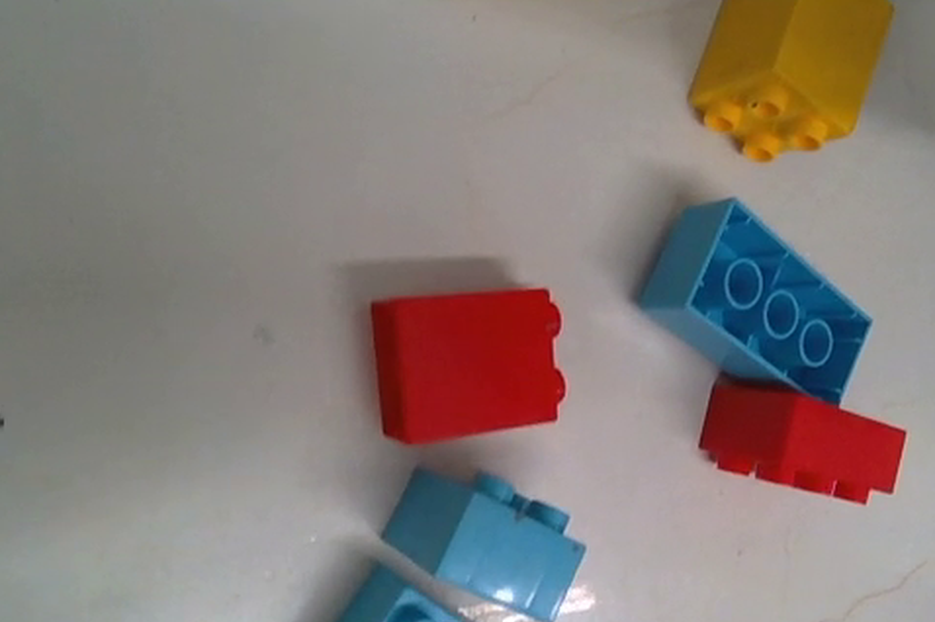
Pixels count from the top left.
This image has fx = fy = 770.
1. If the arm was aimed at the small blue brick located at column 484, row 544 but stopped at the upturned blue brick located at column 757, row 304, on which side of its target did it miss, right or left?
right
2. If the photo is rotated 180 degrees, on which side of the upturned blue brick located at column 757, row 304 does the red brick located at column 468, row 362 appear, right or left?
right
3. With x growing to the right, is centre_x minus the yellow brick located at column 791, row 51's x less than zero?
yes
4. Does nudging the yellow brick located at column 791, row 51 toward the left edge of the picture mean closing in on the small blue brick located at column 484, row 544 sideways?
yes
